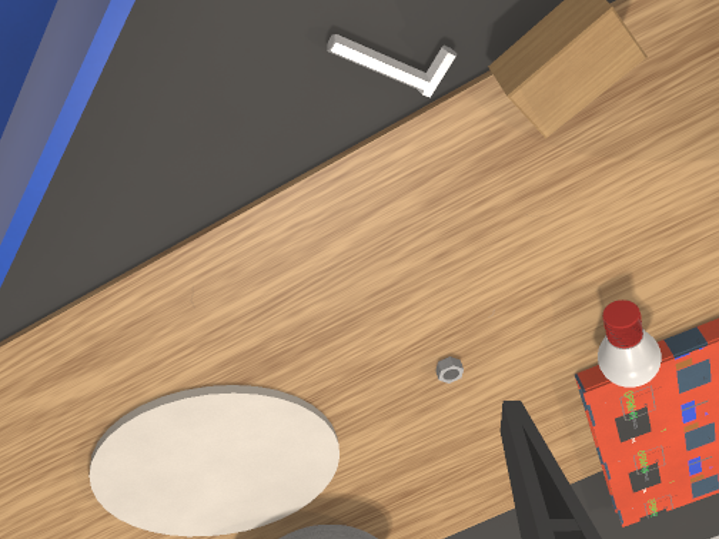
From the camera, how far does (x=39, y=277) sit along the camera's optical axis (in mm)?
250

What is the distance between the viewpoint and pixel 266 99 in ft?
0.73

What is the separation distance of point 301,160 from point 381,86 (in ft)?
0.11

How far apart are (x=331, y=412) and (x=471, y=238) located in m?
0.10

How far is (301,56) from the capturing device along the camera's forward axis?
21.6cm

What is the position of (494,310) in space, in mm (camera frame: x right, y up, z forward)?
(52, -16, 298)

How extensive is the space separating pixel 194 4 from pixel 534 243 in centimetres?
14.2

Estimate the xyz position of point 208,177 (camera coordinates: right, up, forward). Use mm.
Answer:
(-45, 28, 237)

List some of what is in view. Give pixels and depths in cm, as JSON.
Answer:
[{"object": "nut", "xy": [450, 370], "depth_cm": 31.7}, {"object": "block", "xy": [567, 60], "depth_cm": 20.9}, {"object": "bulb", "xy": [626, 347], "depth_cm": 29.9}, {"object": "hex key", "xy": [394, 66], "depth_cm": 21.9}, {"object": "coaster", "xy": [214, 461], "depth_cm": 32.2}]

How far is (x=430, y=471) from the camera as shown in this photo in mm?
366

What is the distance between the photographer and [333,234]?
0.26 metres

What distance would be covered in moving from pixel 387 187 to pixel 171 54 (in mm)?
77

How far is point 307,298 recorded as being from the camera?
275mm

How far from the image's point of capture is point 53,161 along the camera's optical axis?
12.7 cm

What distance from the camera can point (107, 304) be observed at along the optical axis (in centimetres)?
25.9
